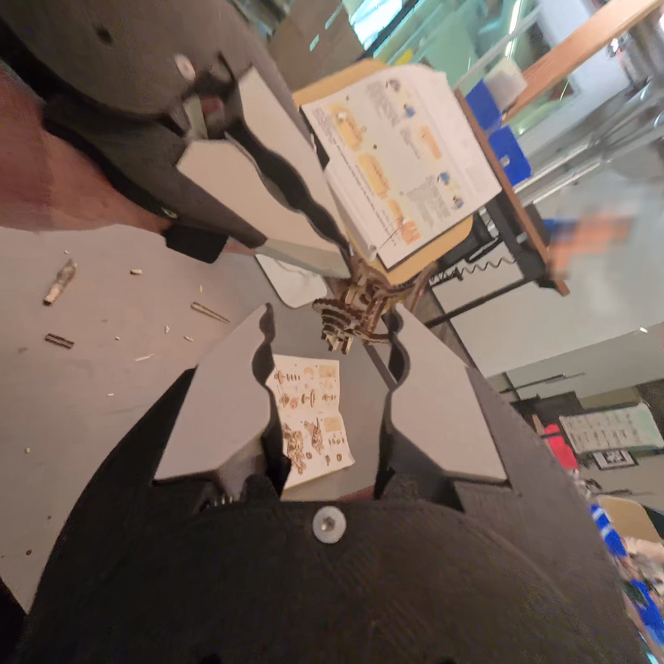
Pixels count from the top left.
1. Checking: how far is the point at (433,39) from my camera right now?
About 3582 millimeters.
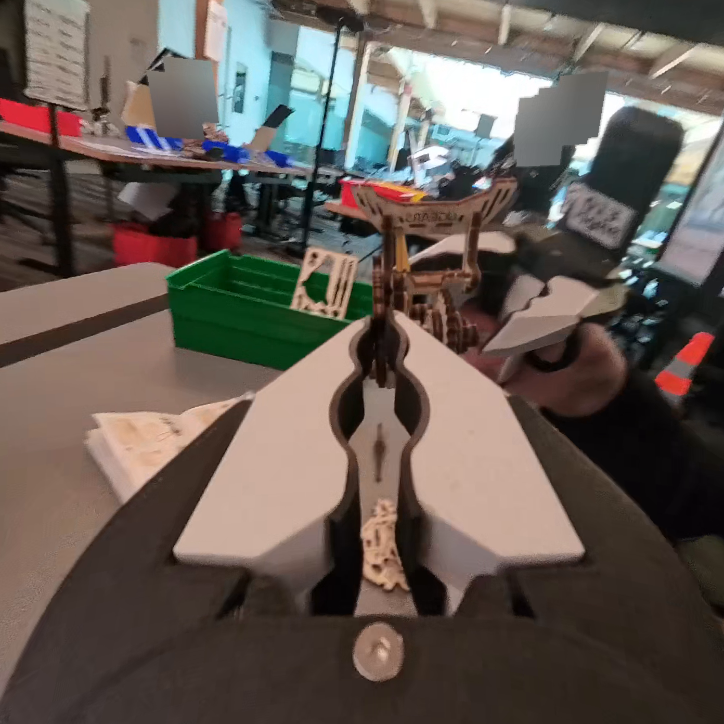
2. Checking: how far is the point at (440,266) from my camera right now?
About 220 millimeters.
